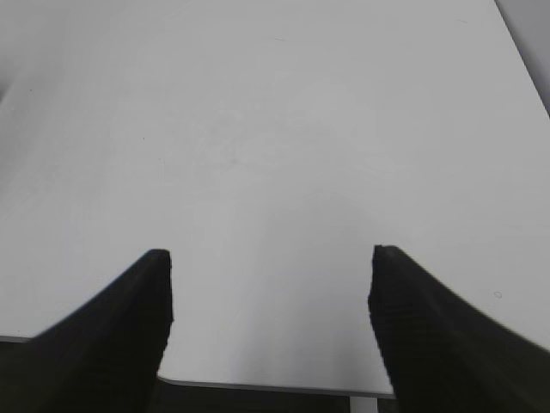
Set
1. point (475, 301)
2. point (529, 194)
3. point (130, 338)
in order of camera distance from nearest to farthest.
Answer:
point (130, 338), point (475, 301), point (529, 194)

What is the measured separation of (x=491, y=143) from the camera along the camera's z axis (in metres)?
0.471

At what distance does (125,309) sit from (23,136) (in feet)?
1.502

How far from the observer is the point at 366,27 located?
601 mm

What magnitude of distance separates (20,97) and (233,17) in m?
0.298

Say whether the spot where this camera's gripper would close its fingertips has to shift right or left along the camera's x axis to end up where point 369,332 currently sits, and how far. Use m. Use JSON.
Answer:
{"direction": "right", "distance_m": 0.076}

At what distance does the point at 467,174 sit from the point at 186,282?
0.304 meters

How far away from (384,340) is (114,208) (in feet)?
1.163

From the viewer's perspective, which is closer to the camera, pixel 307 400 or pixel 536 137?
pixel 307 400

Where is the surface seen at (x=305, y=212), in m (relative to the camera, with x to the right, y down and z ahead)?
(0.028, 0.022, 0.412)

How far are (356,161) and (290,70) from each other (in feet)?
0.547

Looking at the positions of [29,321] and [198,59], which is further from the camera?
[198,59]

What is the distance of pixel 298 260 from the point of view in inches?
15.01

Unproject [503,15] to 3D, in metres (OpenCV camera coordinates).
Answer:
(0.333, -0.258, 0.625)

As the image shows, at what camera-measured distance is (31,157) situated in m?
0.448

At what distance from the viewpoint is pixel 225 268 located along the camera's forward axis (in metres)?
0.376

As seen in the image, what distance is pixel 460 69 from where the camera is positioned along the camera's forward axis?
0.548m

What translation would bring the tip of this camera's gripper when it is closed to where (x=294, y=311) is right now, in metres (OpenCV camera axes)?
(0.016, 0.076, 0.232)

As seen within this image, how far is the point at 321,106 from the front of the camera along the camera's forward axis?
504mm

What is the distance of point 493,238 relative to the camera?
0.399 meters

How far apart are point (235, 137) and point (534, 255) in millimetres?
317

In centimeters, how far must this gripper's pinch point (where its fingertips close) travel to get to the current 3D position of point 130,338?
4.3

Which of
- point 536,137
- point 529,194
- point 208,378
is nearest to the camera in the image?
point 208,378

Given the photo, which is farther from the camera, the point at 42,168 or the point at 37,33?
the point at 37,33

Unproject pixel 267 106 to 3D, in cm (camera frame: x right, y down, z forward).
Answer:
(-1.1, -10.0, 50.2)

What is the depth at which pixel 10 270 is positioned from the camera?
1.216ft

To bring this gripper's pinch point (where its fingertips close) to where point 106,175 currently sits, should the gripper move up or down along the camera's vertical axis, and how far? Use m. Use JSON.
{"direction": "up", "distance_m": 0.041}
